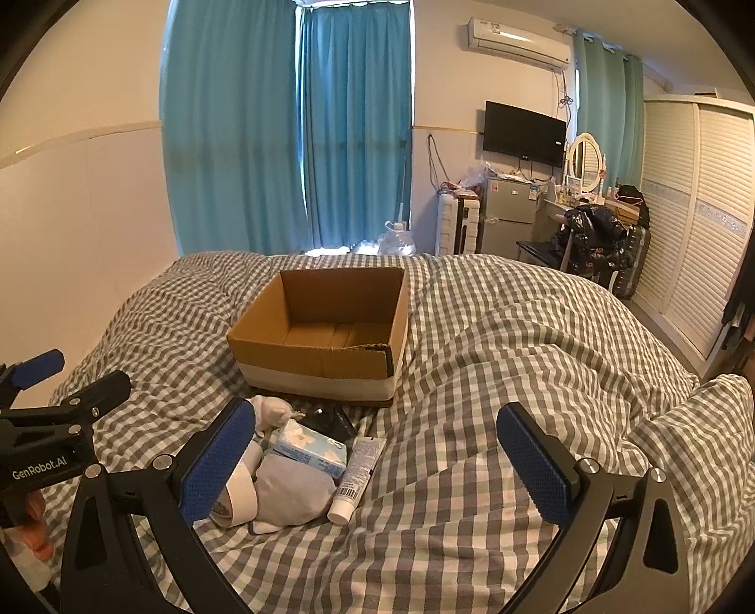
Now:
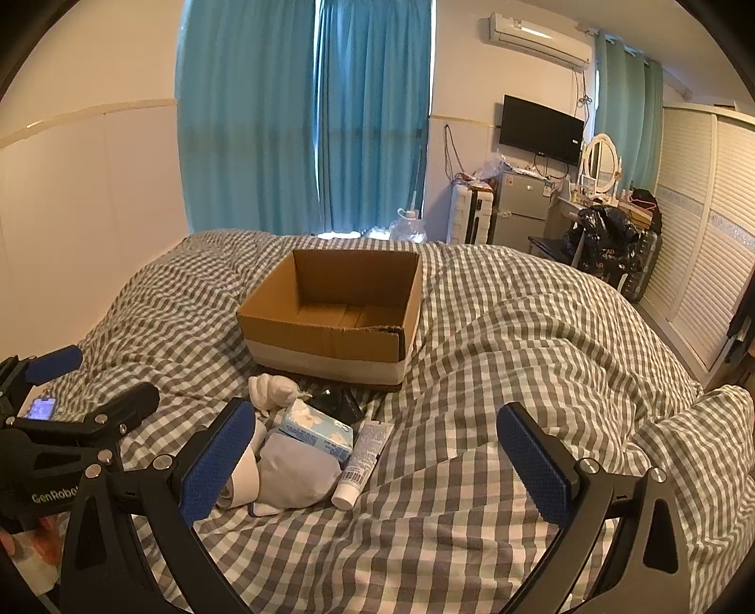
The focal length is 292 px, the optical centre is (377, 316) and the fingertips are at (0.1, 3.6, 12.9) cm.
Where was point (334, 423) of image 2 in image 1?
[327, 441]
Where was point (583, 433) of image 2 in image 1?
[573, 439]
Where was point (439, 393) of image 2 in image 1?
[428, 407]
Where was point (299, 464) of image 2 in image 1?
[294, 482]
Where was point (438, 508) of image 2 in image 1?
[429, 520]
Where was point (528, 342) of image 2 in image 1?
[516, 351]
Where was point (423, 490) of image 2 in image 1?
[415, 503]
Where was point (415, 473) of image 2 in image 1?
[406, 487]
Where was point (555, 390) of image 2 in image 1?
[544, 397]
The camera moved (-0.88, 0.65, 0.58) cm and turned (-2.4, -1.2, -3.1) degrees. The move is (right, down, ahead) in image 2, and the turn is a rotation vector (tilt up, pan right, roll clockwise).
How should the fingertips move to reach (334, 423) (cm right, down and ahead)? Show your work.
In image 1: (327, 441)
Lens distortion: small
With the camera's turn undone = (327, 441) rotated by (2.4, 1.2, 3.1) degrees = (328, 424)
Parallax in x = 328 - 334 = -6 px, too small to triangulate
Depth ≈ 28.6 cm
Right of the camera ≈ -4.5 cm
Down from the camera ≈ 11.1 cm
From the fingertips = (right, down, depth) - fingertips = (-4.5, 11.1, 28.6) - (0.1, 3.6, 12.9) = (-4.6, 7.5, 15.7) cm
Between the fingers? no
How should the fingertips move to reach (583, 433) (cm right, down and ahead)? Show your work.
In image 1: (573, 439)
Lens distortion: too large to triangulate
Depth ≈ 19.1 cm
Right of the camera ≈ 17.8 cm
Down from the camera ≈ 10.1 cm
From the fingertips = (right, down, depth) - fingertips = (17.8, 10.1, 19.1) - (0.1, 3.6, 12.9) = (17.7, 6.5, 6.2) cm
Between the fingers? no
